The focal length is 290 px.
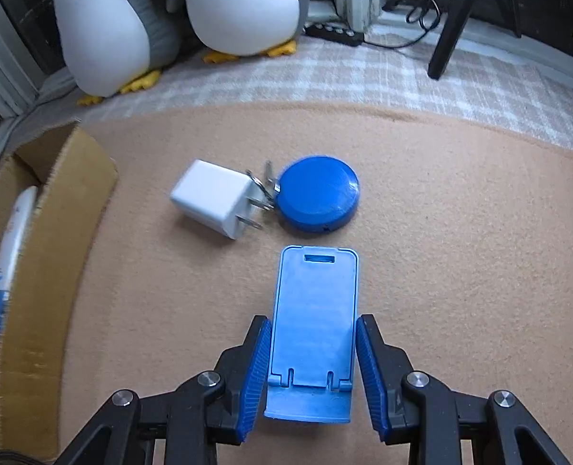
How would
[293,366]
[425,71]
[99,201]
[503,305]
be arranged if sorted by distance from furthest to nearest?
[425,71] → [99,201] → [503,305] → [293,366]

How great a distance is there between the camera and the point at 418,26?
26.2cm

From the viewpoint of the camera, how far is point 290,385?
0.340 feet

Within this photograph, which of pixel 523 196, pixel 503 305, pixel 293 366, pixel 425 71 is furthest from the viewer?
pixel 425 71

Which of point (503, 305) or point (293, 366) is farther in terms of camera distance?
point (503, 305)

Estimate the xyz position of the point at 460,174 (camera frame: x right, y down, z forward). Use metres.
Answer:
(0.118, -0.042, 0.174)

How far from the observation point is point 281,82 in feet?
0.816

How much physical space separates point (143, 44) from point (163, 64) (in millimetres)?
43

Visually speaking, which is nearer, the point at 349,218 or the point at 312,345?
the point at 312,345

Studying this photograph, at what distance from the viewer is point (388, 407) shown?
0.063 m

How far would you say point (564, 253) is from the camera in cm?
13.4

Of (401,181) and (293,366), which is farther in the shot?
(401,181)

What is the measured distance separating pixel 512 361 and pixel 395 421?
117 mm

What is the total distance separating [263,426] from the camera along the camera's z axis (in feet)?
0.423

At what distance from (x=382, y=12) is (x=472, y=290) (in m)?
0.331

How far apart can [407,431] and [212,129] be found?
0.239 m

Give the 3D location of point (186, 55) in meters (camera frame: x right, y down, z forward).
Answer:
(-0.134, -0.231, 0.319)

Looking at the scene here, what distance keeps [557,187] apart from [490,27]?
252 millimetres

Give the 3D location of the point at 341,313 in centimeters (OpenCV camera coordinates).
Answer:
(2.2, 3.3, 11.5)

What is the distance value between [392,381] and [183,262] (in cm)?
14.6

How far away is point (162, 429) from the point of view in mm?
61

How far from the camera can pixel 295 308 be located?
0.390 feet

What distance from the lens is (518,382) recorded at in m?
0.110
